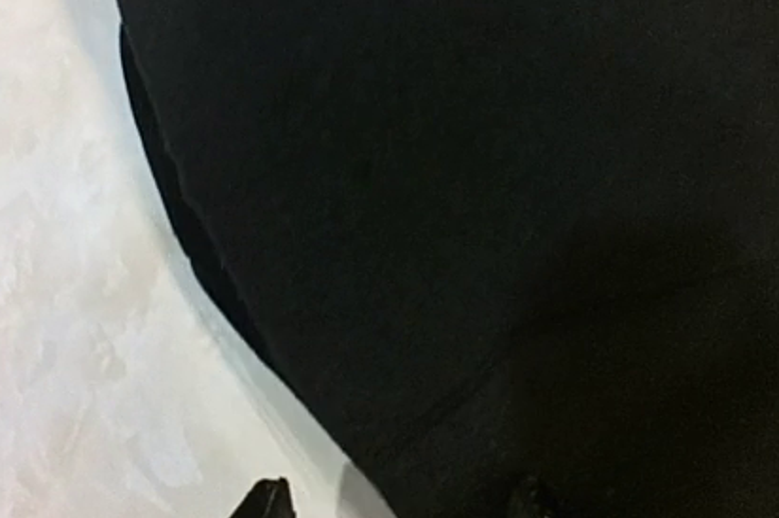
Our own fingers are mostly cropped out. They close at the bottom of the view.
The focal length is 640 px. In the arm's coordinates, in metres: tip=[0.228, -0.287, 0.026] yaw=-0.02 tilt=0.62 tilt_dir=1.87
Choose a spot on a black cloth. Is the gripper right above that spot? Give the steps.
Black cloth: pixel (568, 65)
Going straight down, the gripper lands at: (421, 477)
Gap right in the picture ≈ 0.027 m
Gap up in the picture ≈ 0.076 m
Picture right, in the arm's axes = (cos(yaw), sin(yaw)) = (cos(-0.02), sin(-0.02)) = (1.000, -0.020)
Picture up, in the arm's axes = (-sin(yaw), cos(yaw)) = (0.020, 1.000)
Move = gap right * picture right + gap up * picture up = 0.027 * (1.000, -0.020) + 0.076 * (0.020, 1.000) = (0.029, 0.075) m
New position = tip + move = (0.228, -0.287) + (0.029, 0.075) = (0.257, -0.212) m
Length of the move = sqrt(0.029^2 + 0.075^2) = 0.080 m
Lined up (within 0.02 m)? 0.080 >= 0.02, so no
